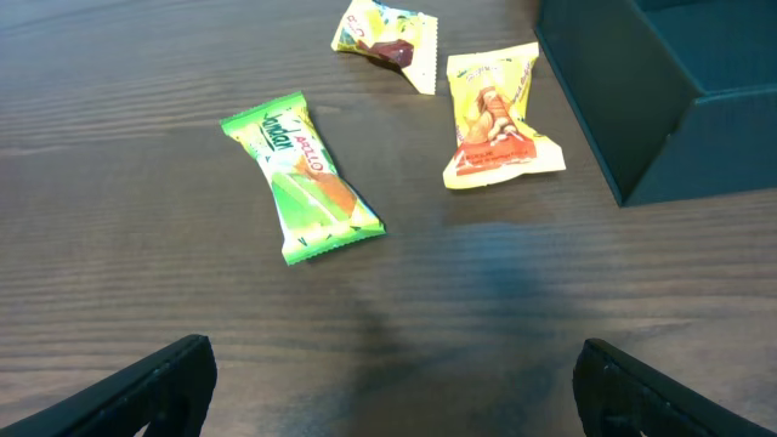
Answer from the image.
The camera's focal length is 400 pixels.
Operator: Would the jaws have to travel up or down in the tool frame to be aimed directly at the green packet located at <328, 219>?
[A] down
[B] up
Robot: [A]
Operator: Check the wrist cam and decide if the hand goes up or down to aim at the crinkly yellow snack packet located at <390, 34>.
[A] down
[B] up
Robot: [B]
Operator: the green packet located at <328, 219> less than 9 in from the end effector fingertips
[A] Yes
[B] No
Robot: [A]
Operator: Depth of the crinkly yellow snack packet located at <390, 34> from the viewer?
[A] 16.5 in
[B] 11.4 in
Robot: [B]
